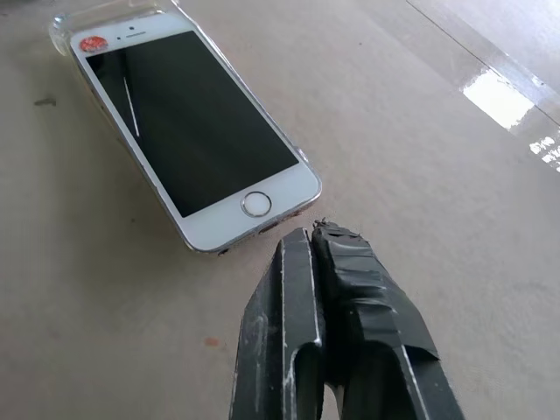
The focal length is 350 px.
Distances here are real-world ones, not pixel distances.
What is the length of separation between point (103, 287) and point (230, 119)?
0.267 ft

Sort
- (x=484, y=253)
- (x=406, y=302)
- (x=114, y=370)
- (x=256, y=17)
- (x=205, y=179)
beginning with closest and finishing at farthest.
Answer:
(x=406, y=302), (x=114, y=370), (x=205, y=179), (x=484, y=253), (x=256, y=17)

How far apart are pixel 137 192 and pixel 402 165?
0.119 metres

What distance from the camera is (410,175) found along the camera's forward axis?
0.163 meters

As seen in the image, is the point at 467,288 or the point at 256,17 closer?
the point at 467,288

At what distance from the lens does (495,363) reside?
13.3 cm

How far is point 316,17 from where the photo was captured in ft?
0.648

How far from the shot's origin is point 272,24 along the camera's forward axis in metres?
0.188

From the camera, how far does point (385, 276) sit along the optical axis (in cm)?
7.2

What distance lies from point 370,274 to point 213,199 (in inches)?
2.89

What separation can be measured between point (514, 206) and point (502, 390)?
85 mm

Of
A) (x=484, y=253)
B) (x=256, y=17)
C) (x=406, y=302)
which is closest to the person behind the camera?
(x=406, y=302)

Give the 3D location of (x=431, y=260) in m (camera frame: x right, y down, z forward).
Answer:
(0.066, 0.021, 0.146)

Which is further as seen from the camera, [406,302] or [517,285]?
[517,285]

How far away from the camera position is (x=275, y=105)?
0.542ft

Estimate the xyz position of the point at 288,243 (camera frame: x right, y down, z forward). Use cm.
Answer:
(0.3, 0.8, 8.4)

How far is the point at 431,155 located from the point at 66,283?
0.547 feet

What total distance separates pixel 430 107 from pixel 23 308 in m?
0.202

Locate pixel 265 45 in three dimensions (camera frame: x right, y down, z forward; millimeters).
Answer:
(-6, -87, 180)

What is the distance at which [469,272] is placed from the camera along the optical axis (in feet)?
0.483

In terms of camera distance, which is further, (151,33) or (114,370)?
(151,33)

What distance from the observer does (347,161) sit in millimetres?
160

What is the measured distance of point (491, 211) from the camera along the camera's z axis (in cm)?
16.3
